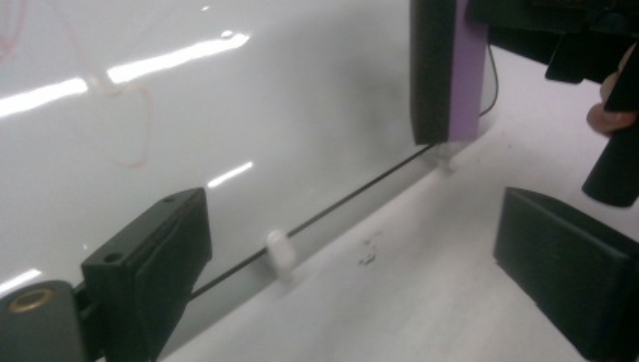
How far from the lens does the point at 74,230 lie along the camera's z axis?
0.134 metres

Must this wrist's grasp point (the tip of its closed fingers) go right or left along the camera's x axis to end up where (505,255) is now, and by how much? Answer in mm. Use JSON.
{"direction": "right", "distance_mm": 42}

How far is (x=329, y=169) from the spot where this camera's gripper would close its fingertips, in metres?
0.089

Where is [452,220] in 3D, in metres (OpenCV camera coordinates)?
(0.098, 0.029, 0.240)

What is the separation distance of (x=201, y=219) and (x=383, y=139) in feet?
0.539

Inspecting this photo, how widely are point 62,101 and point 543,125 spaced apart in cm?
40.2

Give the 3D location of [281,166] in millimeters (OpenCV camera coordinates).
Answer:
(-22, -8, 184)

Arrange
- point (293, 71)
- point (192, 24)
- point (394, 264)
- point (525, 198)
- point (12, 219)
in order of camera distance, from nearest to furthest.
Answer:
point (525, 198)
point (12, 219)
point (192, 24)
point (293, 71)
point (394, 264)

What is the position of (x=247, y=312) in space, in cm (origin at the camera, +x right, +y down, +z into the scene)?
(-4.0, 7.3, 18.1)

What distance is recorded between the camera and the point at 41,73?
0.129m

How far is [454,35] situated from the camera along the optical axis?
13.1 cm

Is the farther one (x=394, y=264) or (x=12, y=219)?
(x=394, y=264)

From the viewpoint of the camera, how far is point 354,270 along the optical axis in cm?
20.5

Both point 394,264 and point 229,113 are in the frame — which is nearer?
point 229,113

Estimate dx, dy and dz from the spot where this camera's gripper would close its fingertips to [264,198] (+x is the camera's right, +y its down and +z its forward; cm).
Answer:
(-4.0, 0.2, 6.5)

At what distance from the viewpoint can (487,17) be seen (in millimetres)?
121

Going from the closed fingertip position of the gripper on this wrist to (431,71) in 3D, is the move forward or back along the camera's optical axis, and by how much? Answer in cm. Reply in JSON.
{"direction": "forward", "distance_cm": 2.7}

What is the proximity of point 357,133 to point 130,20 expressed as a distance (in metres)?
0.136

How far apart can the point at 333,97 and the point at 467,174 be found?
14.7cm

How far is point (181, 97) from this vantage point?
15.6cm

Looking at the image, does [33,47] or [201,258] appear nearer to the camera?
[201,258]

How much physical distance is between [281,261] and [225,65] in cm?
10.8

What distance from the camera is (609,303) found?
6.2 centimetres

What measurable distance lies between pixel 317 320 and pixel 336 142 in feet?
0.343

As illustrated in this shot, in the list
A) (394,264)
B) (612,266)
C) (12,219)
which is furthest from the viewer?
(394,264)

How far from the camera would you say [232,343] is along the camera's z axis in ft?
0.556

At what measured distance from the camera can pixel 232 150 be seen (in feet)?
0.555
